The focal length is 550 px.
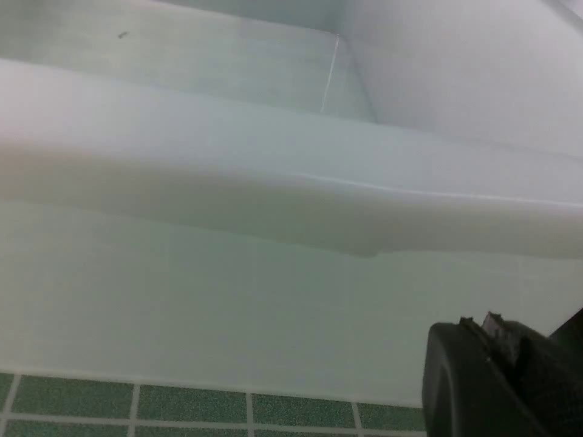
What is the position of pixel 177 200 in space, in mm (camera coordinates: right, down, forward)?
(-26, -4, 123)

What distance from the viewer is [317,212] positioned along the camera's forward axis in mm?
129

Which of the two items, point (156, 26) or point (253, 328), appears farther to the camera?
point (156, 26)

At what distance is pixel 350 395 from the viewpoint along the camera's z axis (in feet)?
0.791

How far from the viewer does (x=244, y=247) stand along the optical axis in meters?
0.161

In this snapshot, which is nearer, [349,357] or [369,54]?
[349,357]

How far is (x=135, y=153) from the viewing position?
0.115m

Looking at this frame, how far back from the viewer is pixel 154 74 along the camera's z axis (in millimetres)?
437

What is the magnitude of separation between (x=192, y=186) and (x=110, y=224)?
0.042 m

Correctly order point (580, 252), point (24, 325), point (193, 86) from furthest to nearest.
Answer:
point (193, 86) → point (24, 325) → point (580, 252)

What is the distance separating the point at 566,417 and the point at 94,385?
184 millimetres

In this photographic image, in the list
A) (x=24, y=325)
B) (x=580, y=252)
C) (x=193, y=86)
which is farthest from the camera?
(x=193, y=86)

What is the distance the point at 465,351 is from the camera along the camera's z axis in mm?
104

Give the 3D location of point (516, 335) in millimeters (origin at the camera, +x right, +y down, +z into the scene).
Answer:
(43, 22, 106)

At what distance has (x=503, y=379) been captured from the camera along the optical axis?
0.318 ft

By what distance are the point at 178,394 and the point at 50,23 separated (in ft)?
1.223

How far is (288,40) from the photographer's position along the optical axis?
546mm

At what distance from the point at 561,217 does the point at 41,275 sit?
14.8 cm

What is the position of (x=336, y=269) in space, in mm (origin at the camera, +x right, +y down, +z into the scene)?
(14, 16, 171)

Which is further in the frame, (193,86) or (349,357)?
(193,86)

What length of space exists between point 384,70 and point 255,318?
33.1 cm

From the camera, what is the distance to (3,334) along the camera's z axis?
19.3 centimetres
